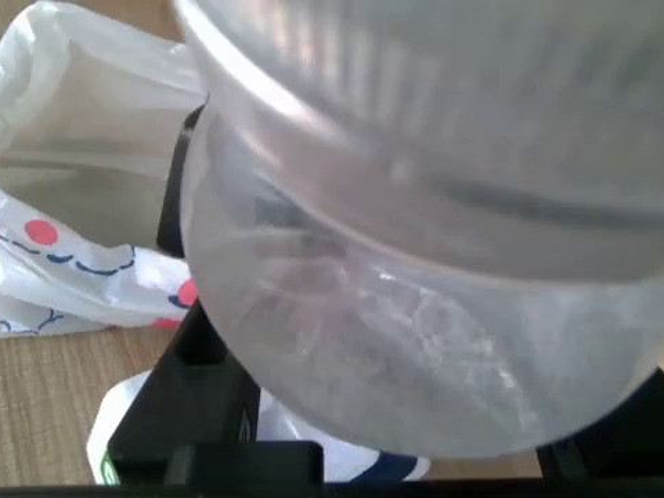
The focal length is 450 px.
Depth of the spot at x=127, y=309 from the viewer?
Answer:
Around 21.8 cm
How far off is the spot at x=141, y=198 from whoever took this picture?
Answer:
Around 33.8 cm
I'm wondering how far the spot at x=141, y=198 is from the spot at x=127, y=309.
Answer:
Around 14.4 cm
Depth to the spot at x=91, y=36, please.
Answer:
Around 32.3 cm
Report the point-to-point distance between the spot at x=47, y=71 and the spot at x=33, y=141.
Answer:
Around 4.9 cm
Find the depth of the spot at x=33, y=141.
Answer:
Around 30.5 cm
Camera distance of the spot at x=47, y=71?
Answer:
Around 30.7 cm
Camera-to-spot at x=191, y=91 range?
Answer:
Around 36.5 cm
